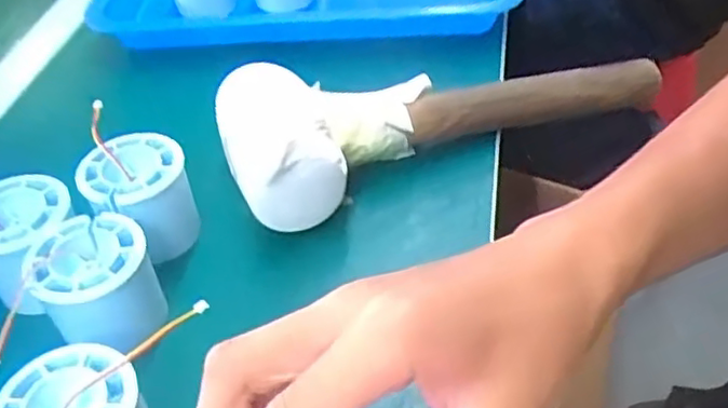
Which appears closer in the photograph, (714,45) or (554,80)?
(554,80)

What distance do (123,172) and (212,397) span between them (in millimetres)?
189

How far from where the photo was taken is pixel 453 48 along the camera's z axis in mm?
570

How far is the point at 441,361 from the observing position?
0.22 meters

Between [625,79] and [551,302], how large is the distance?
281mm

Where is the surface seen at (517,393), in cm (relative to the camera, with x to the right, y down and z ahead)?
(5.0, 6.2, 23.4)

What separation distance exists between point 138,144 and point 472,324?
0.24 metres

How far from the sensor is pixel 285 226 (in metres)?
0.40

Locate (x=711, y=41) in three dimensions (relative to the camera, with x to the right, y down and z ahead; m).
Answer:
(0.473, -0.222, 0.977)

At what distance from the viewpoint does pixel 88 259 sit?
1.136 feet

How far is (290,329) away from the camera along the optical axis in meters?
0.24

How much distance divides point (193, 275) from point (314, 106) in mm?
116

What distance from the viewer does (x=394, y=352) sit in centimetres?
21.6

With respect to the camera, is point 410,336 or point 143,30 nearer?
point 410,336

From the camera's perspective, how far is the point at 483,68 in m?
0.60

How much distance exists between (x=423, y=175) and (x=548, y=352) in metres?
0.22

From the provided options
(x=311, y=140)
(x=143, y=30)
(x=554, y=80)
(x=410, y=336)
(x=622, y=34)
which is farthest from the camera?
(x=622, y=34)

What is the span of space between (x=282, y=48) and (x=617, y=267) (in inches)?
14.68

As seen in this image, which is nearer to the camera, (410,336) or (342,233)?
(410,336)

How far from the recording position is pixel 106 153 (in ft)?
1.28

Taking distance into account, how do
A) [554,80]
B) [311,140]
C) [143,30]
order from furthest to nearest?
[143,30], [554,80], [311,140]

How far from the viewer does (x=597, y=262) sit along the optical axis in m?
0.26

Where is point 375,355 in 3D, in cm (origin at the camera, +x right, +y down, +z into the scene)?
(0.3, 4.6, 21.7)
